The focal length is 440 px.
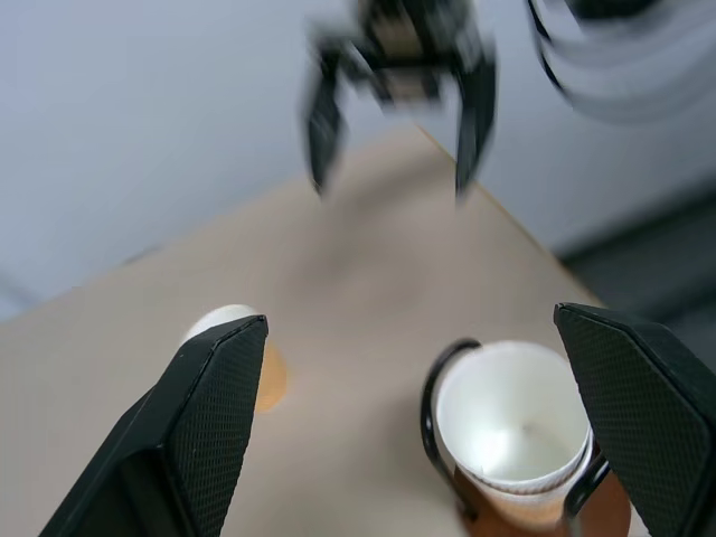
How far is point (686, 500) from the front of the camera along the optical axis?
0.207 feet

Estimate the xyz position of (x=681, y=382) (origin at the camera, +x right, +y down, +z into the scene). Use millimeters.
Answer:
(48, 17, 65)

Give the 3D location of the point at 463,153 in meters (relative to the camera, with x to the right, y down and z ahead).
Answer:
(0.049, -0.054, 0.205)

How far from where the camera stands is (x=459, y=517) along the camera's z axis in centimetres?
28.1

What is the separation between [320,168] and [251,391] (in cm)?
13.6

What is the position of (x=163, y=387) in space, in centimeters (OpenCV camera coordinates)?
(-3.0, 1.8, 6.8)

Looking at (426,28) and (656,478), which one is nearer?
(656,478)

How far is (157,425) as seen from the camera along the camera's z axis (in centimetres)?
6.1

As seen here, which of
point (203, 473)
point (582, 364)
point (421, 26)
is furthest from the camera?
point (421, 26)

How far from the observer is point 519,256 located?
40.9cm

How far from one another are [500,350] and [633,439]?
0.156 meters

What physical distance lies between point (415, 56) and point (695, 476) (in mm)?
209

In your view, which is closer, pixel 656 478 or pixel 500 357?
pixel 656 478

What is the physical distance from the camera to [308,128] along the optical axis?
0.670 feet

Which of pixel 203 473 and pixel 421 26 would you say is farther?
pixel 421 26

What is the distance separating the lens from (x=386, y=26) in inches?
8.30

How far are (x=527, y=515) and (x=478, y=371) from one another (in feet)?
0.236

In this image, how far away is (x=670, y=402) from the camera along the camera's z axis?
6.5cm

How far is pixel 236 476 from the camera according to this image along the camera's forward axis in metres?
0.082

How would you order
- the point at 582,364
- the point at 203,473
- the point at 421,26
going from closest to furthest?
1. the point at 203,473
2. the point at 582,364
3. the point at 421,26

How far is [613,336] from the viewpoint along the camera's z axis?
8.0cm

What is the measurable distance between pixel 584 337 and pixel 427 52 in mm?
174
